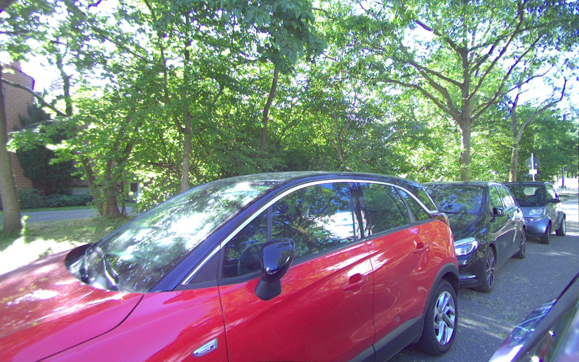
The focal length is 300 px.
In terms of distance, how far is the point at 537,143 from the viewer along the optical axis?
84.7 ft

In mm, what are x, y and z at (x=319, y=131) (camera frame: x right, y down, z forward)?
(1407, -1852, 12562)

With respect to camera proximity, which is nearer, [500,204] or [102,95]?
[500,204]

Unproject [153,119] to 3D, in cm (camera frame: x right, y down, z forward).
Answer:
(-406, -171, 922)

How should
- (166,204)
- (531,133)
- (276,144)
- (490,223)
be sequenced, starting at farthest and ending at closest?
(531,133), (276,144), (490,223), (166,204)

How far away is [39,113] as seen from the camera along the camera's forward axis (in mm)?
14583

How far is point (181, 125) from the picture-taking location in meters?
6.08

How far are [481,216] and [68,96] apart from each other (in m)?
11.8

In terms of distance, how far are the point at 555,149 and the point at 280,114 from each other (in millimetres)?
33124

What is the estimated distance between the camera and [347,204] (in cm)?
390

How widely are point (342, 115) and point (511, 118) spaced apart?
22310 millimetres

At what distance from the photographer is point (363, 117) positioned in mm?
10530

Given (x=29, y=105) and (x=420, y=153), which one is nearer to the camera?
(x=420, y=153)

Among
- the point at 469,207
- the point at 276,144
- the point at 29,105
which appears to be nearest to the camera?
the point at 469,207

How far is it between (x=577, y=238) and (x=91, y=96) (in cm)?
1575

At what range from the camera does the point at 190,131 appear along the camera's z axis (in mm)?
5734

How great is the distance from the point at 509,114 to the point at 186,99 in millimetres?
28123

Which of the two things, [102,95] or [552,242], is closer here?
[552,242]

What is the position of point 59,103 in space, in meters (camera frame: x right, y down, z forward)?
(-8.21, -2.57, 10.88)

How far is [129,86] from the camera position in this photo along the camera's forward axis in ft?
13.0

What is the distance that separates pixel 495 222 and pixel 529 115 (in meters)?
26.7

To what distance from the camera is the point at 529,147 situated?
28.2 meters

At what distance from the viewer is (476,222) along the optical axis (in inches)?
166
